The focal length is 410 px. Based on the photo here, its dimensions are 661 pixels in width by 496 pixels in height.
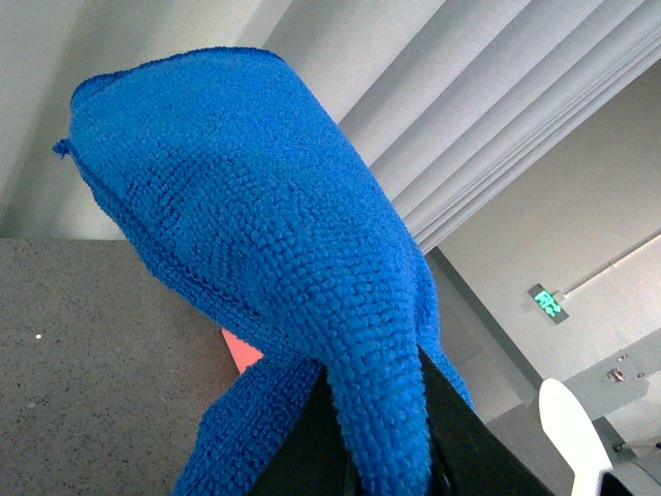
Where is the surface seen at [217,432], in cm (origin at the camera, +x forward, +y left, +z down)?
(9.3, 2.6, 4.0)

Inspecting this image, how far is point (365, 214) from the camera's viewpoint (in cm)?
9.5

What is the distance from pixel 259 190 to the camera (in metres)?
0.096

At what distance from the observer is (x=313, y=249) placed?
0.081m

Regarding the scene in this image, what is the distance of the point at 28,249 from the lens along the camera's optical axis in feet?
1.376

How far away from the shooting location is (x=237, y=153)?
0.356ft

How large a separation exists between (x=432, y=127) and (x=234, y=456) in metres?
0.632

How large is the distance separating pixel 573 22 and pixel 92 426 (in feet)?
2.459

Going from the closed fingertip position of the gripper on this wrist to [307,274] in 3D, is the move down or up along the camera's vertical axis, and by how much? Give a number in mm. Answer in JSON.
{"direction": "up", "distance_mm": 18}

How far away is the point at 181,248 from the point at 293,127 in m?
0.052

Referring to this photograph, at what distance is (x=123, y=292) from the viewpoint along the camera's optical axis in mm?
463

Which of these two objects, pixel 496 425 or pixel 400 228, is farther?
pixel 496 425

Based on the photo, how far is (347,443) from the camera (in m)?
0.063

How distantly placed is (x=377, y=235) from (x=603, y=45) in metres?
0.882

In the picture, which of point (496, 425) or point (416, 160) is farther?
point (496, 425)

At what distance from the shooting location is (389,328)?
72 mm

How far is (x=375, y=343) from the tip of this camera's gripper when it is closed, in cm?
3.3

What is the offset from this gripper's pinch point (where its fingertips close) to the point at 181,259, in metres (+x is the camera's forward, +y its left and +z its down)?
(0.002, 0.046, -0.020)

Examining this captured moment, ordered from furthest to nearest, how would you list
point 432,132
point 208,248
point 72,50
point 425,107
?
point 432,132
point 425,107
point 72,50
point 208,248

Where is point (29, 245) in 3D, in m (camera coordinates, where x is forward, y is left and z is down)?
(0.423, 0.312, -0.009)

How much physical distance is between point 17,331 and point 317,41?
1.277 ft

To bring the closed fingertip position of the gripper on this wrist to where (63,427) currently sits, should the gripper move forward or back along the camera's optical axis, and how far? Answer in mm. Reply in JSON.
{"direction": "forward", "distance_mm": 232}

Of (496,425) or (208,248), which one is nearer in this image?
(208,248)

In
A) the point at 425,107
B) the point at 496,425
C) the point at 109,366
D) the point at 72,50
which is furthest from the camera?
the point at 496,425

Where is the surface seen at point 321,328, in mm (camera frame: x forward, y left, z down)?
(74, 2, 13)

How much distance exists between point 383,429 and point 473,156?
838 mm

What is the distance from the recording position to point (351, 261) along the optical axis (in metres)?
0.080
